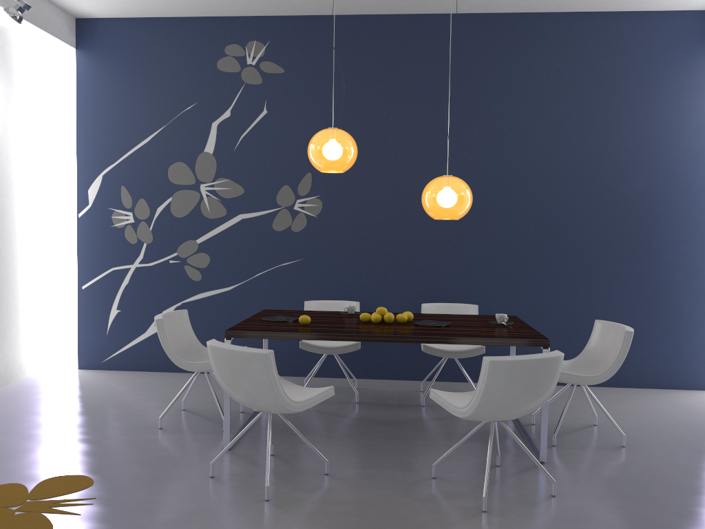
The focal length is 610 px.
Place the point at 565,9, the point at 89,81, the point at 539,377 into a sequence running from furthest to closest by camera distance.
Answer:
the point at 89,81
the point at 565,9
the point at 539,377

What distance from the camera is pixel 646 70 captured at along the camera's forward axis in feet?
18.5

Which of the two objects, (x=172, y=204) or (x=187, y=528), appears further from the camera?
(x=172, y=204)

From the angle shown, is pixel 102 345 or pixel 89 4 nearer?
pixel 89 4

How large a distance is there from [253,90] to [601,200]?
137 inches

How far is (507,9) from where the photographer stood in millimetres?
5614

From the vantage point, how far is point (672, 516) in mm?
3109

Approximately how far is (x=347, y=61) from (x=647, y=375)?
4.11 m

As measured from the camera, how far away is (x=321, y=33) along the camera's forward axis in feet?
19.2

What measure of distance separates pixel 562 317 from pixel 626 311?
591 millimetres

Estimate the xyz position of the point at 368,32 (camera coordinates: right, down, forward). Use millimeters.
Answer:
(154, -2210, 5807)

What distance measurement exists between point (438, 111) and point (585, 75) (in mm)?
1391

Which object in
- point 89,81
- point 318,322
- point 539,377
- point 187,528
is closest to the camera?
point 187,528

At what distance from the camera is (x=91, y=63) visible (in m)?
6.03

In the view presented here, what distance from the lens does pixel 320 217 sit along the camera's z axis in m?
5.93

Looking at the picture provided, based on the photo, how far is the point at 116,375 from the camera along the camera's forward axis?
5.96 meters

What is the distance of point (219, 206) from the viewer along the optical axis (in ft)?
19.7

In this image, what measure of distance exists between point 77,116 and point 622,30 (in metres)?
5.28

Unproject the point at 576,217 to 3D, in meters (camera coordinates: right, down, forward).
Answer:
(2.11, -0.44, 5.74)

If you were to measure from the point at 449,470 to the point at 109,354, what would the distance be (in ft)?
12.9

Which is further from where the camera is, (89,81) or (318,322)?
(89,81)

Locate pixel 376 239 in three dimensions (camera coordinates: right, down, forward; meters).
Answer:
(0.23, -0.24, 5.90)

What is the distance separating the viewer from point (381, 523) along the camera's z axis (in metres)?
2.99
